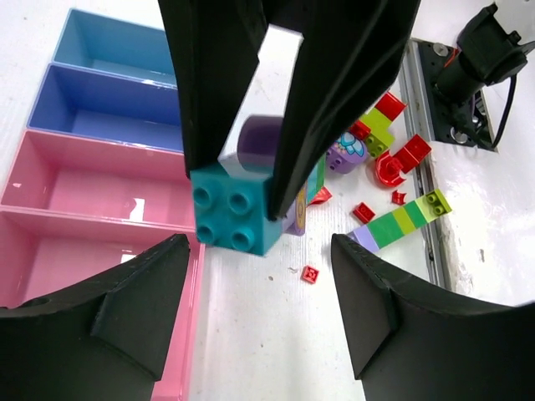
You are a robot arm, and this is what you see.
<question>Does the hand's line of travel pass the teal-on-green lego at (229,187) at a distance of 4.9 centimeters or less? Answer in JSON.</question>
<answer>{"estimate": true}</answer>
